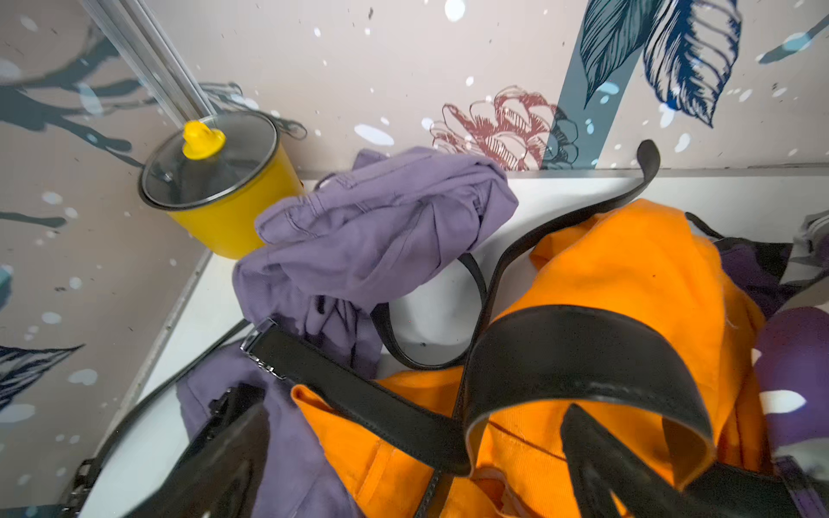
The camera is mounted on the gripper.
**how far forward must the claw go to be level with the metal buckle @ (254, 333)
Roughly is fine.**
Approx. 17 cm.

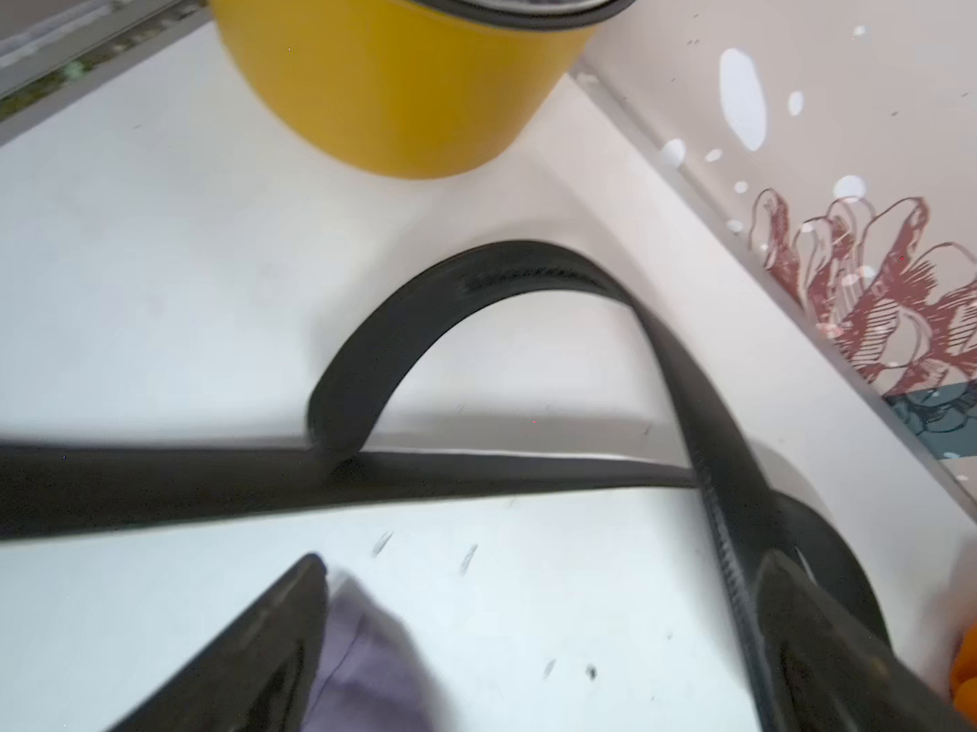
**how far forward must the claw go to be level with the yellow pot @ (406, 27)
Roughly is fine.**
Approx. 10 cm.

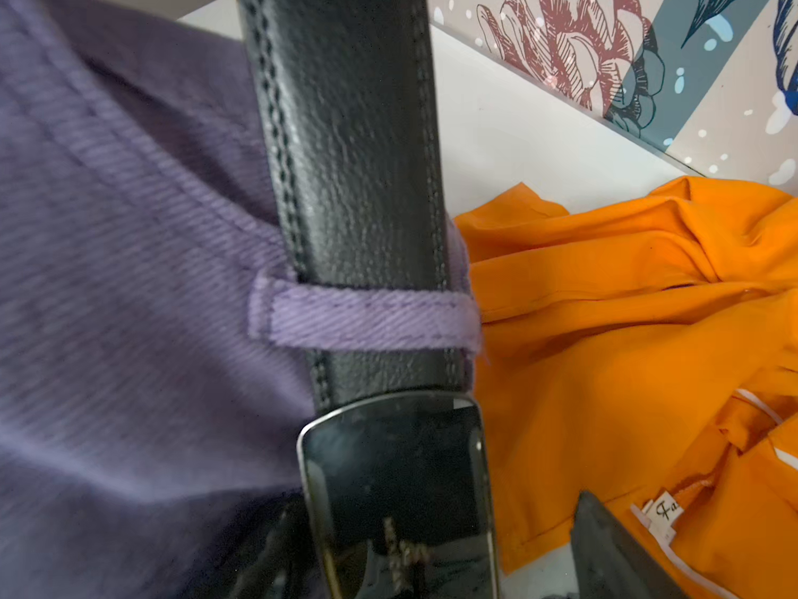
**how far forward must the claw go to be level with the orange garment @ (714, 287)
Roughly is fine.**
Approx. 19 cm.

